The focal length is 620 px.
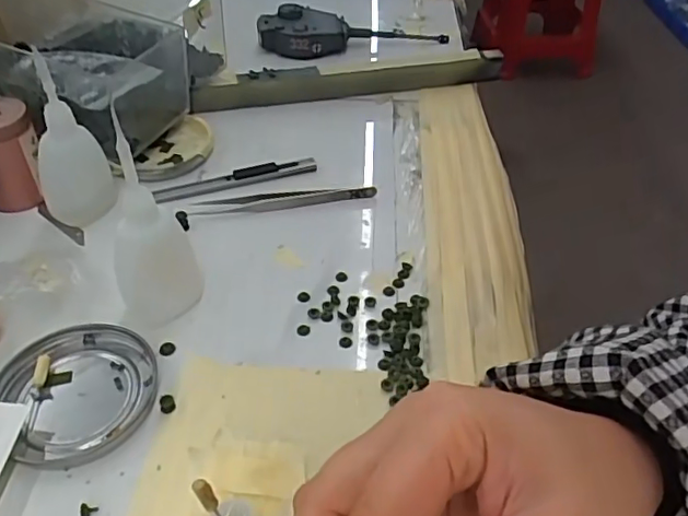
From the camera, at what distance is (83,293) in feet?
1.159

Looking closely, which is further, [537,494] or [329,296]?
[329,296]

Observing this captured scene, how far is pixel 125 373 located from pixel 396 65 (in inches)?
13.87

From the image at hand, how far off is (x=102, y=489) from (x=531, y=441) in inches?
7.89

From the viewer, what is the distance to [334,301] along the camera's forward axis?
36.8 centimetres

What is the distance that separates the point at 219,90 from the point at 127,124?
82 millimetres

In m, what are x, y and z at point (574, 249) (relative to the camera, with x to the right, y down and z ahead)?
(0.595, -0.022, 1.578)

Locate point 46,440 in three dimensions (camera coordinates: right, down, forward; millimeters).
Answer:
(-142, 87, 302)

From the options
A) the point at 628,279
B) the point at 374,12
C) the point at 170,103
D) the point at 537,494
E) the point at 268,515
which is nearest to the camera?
the point at 537,494

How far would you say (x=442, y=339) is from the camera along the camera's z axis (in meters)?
0.347

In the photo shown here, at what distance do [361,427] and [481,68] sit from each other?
1.218ft

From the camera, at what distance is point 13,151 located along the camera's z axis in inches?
15.89

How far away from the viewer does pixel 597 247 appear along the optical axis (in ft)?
5.227

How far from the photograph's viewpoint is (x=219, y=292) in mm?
367

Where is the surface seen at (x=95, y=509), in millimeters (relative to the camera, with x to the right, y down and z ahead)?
(-109, 111, 278)

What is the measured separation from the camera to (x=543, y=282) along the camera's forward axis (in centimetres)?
158.5

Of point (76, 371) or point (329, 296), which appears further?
point (329, 296)

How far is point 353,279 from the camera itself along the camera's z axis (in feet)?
1.257

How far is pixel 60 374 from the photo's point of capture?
329 mm

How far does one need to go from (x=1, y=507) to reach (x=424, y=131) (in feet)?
1.225

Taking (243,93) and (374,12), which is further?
(374,12)

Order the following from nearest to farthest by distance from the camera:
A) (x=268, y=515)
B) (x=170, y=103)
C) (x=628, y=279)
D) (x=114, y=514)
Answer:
(x=268, y=515)
(x=114, y=514)
(x=170, y=103)
(x=628, y=279)

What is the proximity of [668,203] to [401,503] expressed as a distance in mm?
1786
